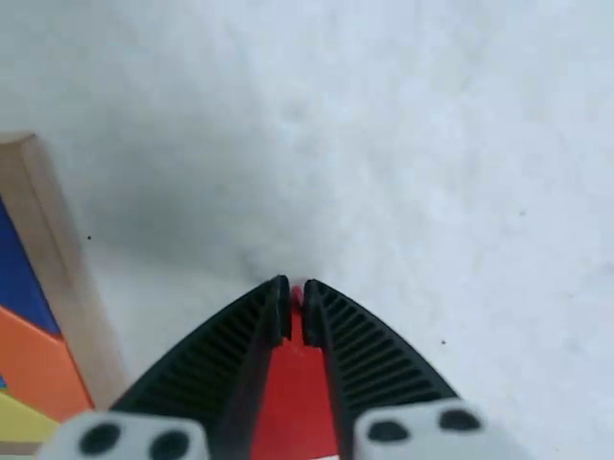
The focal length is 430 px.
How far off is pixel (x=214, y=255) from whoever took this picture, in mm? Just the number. 125
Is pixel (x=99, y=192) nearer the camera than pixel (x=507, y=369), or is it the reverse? pixel (x=99, y=192)
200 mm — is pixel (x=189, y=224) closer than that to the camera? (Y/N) Y
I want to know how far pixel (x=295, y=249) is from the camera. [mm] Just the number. 123
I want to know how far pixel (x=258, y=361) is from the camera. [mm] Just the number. 102
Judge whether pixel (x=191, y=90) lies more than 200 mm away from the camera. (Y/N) N
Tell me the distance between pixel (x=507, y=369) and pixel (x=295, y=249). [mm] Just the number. 81
